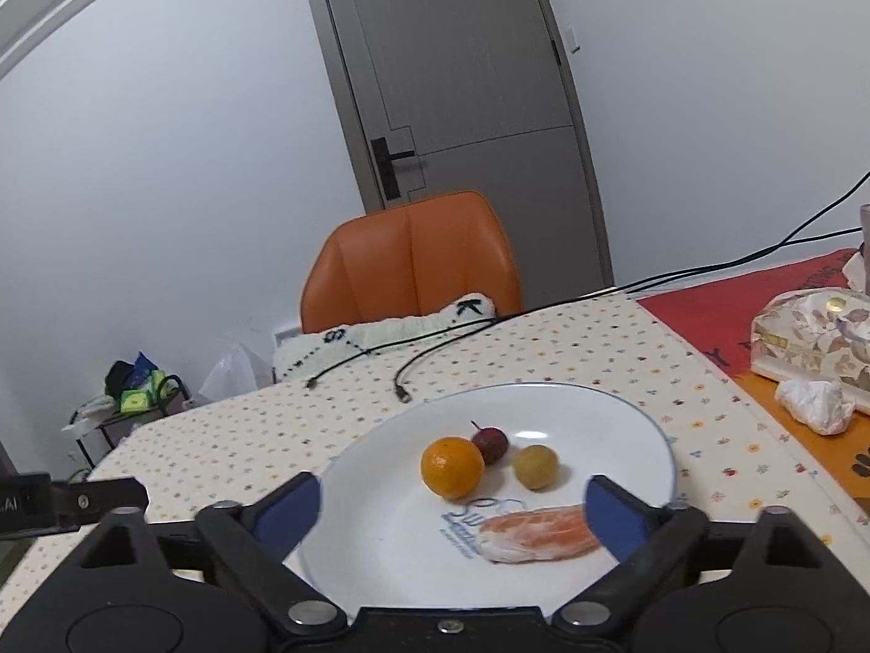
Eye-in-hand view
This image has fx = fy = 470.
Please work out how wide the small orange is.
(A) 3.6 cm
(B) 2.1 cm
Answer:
A
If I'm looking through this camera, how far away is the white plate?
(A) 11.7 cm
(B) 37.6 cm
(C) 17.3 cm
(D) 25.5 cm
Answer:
D
